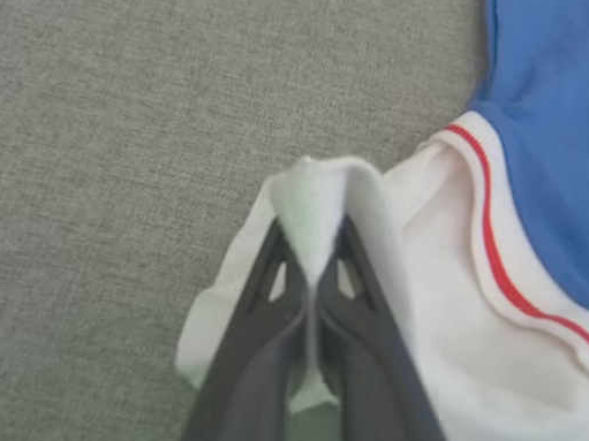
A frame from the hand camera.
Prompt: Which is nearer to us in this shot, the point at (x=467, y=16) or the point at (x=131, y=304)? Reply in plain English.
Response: Pretty sure it's the point at (x=131, y=304).

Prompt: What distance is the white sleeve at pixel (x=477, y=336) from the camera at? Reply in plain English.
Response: Somewhere near 14.0 centimeters.

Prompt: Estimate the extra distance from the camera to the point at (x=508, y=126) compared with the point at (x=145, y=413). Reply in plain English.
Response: I'd say 3.2 centimeters.

